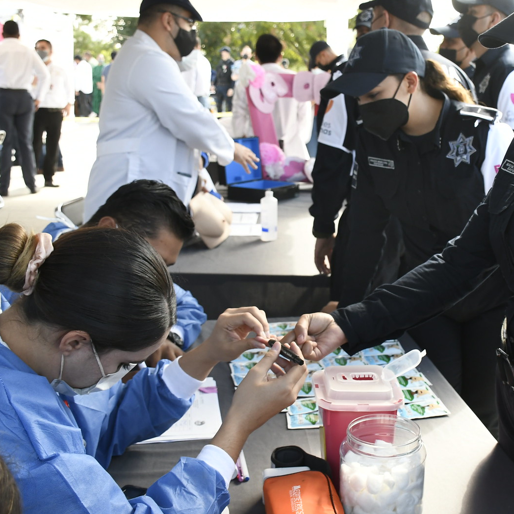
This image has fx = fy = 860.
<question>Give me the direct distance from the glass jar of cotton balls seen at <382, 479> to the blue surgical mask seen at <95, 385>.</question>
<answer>16.1 inches</answer>
